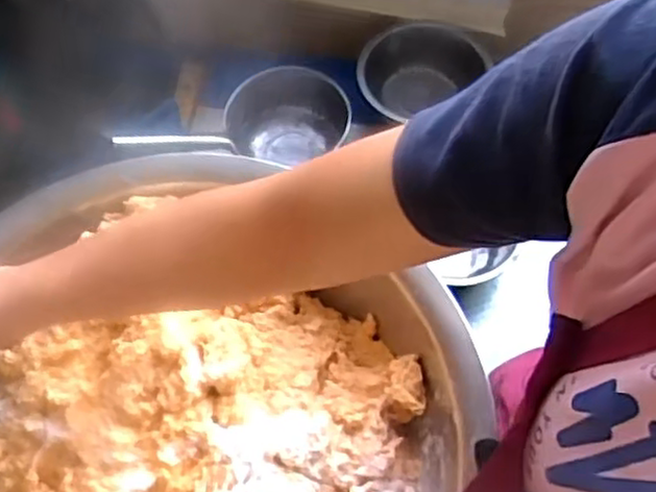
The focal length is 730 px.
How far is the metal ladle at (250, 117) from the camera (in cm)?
96.9
